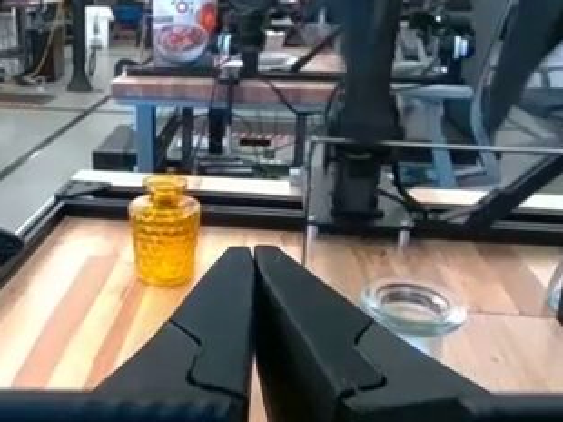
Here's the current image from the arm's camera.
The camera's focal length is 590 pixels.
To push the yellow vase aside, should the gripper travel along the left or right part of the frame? Left.
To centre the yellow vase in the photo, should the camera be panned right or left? Left.
